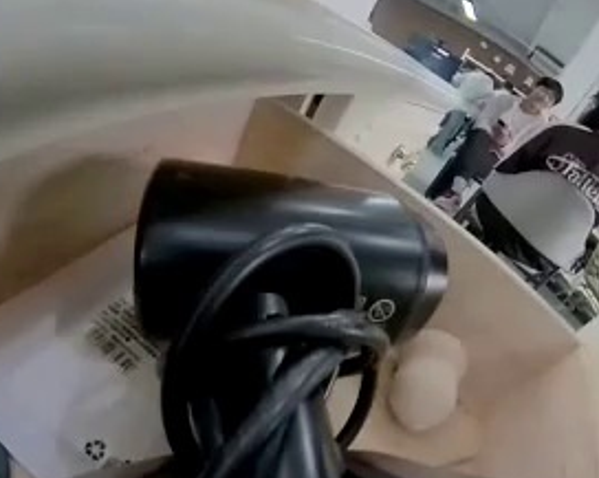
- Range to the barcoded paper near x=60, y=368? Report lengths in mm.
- 105 millimetres.
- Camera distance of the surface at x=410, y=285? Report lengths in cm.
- 12.4 centimetres.
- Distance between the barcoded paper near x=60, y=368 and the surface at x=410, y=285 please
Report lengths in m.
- 0.142 metres.
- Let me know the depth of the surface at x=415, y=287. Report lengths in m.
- 0.125 metres.
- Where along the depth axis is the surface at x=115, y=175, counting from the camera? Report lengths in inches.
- 6.0 inches.
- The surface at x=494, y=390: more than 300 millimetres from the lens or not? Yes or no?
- No.
